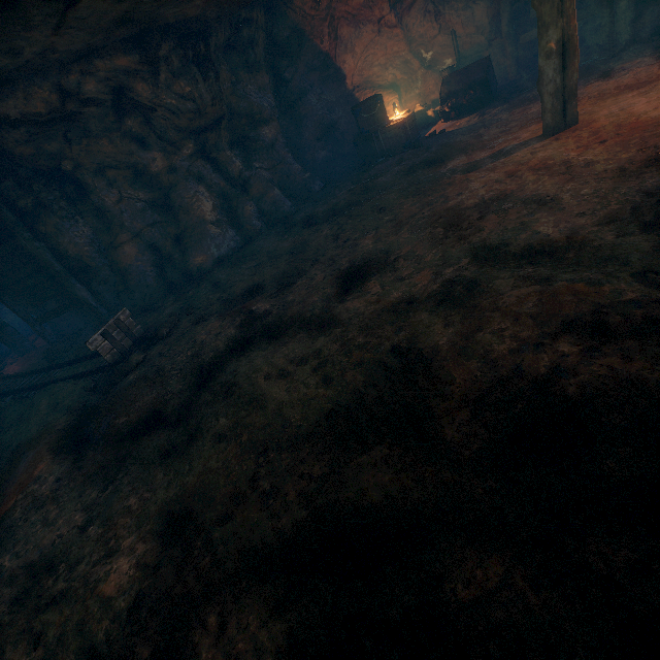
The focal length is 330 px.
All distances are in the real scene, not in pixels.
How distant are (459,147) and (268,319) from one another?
6816 millimetres

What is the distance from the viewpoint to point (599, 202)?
396cm

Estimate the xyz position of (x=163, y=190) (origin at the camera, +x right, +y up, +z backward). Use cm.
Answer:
(-503, 422, -996)

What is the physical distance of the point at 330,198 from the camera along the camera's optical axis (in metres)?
10.2

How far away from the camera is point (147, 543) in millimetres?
2924

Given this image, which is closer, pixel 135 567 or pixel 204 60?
pixel 135 567

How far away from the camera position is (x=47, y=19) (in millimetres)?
4840

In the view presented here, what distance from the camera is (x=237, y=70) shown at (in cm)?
1001

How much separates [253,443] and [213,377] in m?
1.70

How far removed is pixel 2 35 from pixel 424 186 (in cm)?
724

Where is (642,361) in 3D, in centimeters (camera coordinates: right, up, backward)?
(217, -22, -229)

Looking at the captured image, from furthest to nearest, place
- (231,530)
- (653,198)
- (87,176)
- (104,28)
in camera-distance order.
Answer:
1. (87,176)
2. (104,28)
3. (653,198)
4. (231,530)

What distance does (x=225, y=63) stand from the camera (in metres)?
9.37

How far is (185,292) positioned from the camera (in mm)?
8867

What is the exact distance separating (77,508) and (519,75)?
54.2 ft

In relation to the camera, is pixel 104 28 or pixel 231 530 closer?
pixel 231 530

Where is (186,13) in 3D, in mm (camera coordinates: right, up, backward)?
(-2755, 6054, -6320)

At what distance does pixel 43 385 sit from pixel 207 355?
536cm

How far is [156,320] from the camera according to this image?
7.98 m

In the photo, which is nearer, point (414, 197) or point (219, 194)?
point (414, 197)

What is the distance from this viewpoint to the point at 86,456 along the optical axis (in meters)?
4.65

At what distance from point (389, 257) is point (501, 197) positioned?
2027 millimetres

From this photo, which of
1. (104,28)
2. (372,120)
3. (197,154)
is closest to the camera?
(104,28)
